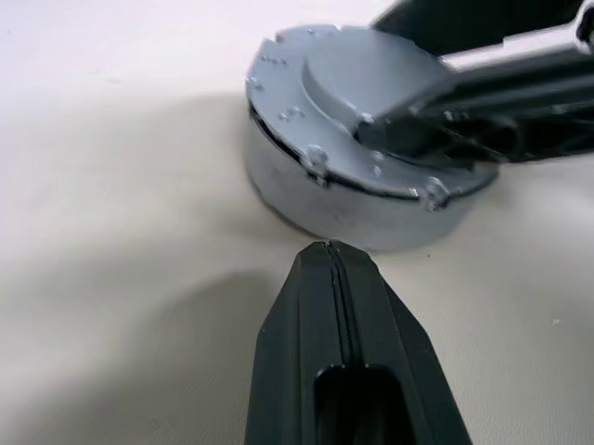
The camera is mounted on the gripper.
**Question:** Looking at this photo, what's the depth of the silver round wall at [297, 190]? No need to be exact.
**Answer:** 11 centimeters

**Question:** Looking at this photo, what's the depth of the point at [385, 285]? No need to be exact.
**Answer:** 7 centimeters

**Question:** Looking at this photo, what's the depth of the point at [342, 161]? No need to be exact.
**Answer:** 10 centimeters

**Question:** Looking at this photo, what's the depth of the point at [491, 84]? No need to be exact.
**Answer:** 8 centimeters

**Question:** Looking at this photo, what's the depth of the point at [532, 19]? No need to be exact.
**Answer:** 12 centimeters

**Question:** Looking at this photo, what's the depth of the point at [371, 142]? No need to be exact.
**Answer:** 10 centimeters

